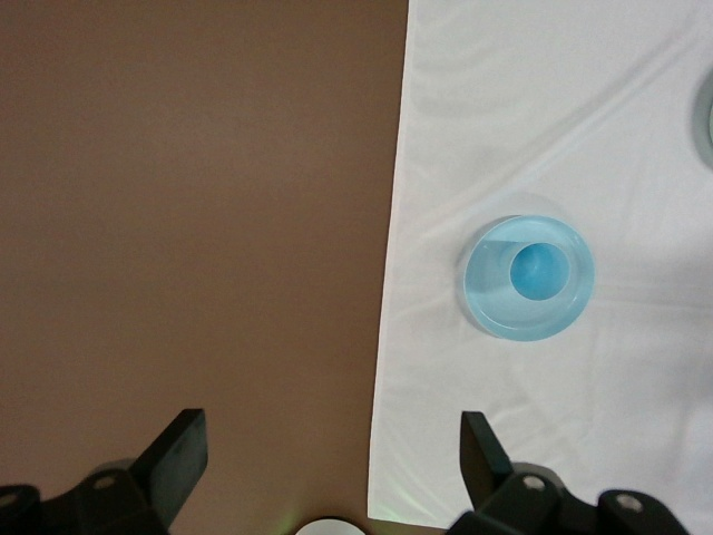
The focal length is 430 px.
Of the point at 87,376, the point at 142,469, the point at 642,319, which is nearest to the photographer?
the point at 142,469

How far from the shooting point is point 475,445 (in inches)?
5.07

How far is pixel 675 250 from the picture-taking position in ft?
2.008

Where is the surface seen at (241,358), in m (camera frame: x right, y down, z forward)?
(-0.184, 0.133, 0.667)

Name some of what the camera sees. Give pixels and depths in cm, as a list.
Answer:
- bare brown table (331, 453): 69.4 cm

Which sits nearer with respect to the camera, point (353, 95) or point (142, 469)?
point (142, 469)

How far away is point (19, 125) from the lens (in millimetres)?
608

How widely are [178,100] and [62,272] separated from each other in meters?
0.315

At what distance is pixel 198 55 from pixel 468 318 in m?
0.528

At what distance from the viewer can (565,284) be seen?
2.026 feet

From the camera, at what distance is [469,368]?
657 mm

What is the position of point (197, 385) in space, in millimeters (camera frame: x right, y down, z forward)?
(-256, 178, 679)

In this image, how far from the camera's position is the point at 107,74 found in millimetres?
590

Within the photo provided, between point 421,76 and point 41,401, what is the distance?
772 mm

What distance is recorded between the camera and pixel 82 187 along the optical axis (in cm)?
62.3

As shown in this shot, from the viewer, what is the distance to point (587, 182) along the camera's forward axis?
0.597m

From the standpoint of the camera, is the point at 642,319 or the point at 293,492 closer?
the point at 642,319

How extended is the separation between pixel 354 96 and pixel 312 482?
60.0cm
